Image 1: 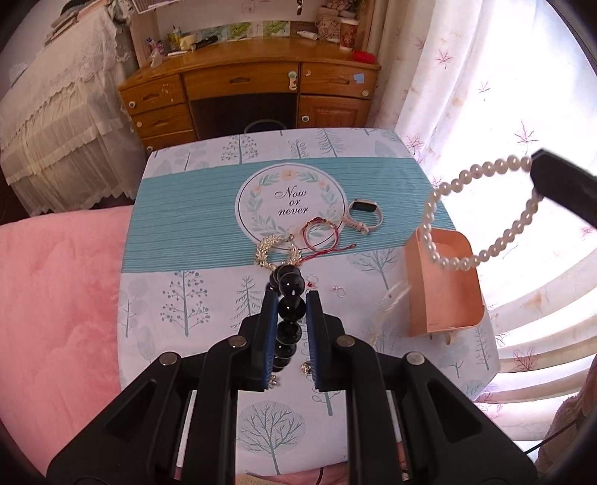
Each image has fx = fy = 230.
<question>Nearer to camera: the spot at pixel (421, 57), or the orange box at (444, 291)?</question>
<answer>The orange box at (444, 291)</answer>
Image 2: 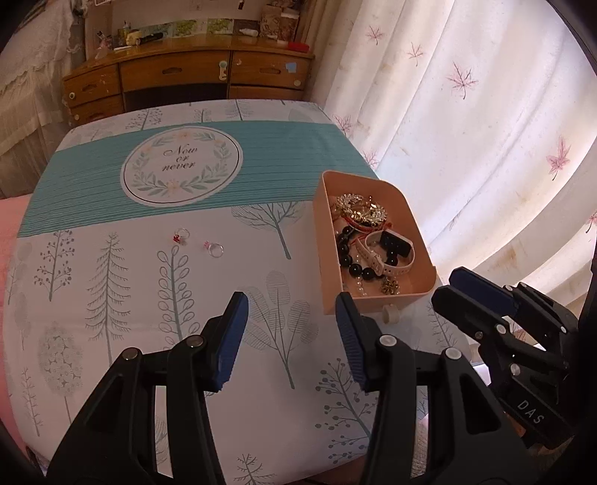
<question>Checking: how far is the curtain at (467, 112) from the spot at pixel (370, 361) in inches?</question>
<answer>17.3 inches</answer>
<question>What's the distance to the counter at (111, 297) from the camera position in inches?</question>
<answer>7.2 inches</answer>
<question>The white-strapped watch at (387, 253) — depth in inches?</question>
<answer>11.0 inches</answer>
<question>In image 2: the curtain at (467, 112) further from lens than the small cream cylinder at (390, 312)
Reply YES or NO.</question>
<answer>YES</answer>
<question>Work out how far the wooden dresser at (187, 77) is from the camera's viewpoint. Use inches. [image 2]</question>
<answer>28.4 inches</answer>
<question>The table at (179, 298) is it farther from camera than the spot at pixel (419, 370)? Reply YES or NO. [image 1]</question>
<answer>YES</answer>
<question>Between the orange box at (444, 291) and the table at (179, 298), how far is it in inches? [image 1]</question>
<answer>17.4 inches</answer>
